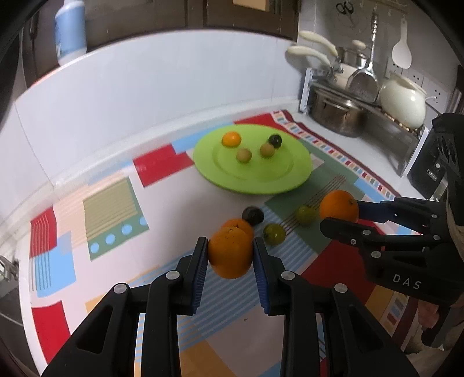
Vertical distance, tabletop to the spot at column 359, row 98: 5 inches.
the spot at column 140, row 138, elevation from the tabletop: 2 inches.
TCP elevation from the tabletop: 3 inches.
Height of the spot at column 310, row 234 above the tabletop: 0 inches.
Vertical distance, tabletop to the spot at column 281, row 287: 5 inches.
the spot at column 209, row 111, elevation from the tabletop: 2 inches.
